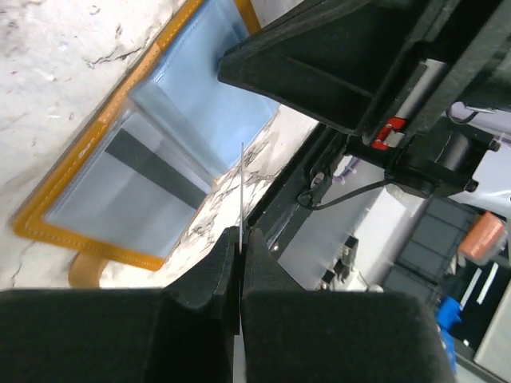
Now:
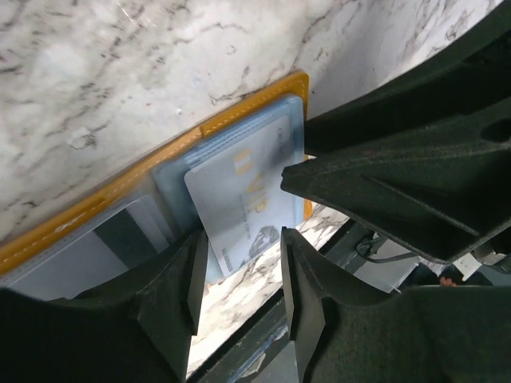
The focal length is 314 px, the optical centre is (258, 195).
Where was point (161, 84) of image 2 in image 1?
[22, 50]
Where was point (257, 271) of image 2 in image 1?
[194, 232]
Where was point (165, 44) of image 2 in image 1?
[13, 7]
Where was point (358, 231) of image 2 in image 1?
[296, 182]
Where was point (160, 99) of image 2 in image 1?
[26, 66]
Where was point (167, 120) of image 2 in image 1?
[42, 87]
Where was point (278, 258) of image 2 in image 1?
[213, 216]
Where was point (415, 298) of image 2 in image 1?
on the gripper
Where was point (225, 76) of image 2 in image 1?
[96, 38]
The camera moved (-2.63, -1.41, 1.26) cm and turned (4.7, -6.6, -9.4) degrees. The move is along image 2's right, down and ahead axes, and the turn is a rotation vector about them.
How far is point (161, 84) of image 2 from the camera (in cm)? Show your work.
Same point in image 1: (22, 50)
Lens distortion: small
Corrected for the turn = (22, 50) rotated by (-4.7, 6.6, 9.4) degrees = (103, 59)
Parallax in x = 103 − 161 = -58 px
Pixels from centre = 103 − 258 = -155 px
Depth = (focal length × move right − pixels from centre × move ahead) ÷ parallax = (314 × (-2.63) − (-155) × 1.26) ÷ (-58) = (-825.82 − (-195.3)) ÷ (-58) = -630.52 ÷ (-58) = 10.9 cm
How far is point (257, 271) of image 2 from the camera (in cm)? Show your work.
Same point in image 1: (194, 232)
Lens distortion: small
Corrected for the turn = (194, 232) rotated by (-4.7, 6.6, 9.4) degrees = (223, 249)
Parallax in x = 223 − 257 = -34 px
Pixels from centre = 223 − 258 = -35 px
Depth = (focal length × move right − pixels from centre × move ahead) ÷ parallax = (314 × (-2.63) − (-35) × 1.26) ÷ (-34) = (-825.82 − (-44.1)) ÷ (-34) = -781.72 ÷ (-34) = 23.0 cm
